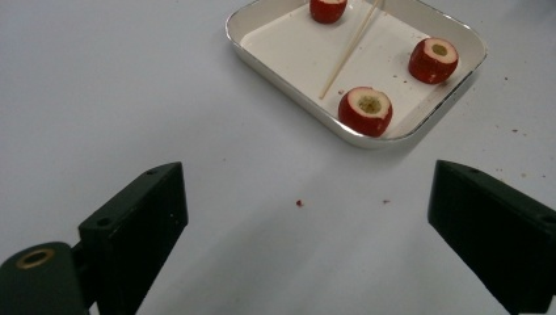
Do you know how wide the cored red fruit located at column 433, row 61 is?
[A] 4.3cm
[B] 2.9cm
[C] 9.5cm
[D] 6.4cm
B
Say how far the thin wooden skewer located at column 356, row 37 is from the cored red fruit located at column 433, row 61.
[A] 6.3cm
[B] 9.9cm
A
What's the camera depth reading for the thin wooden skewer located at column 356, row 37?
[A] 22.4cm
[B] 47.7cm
A
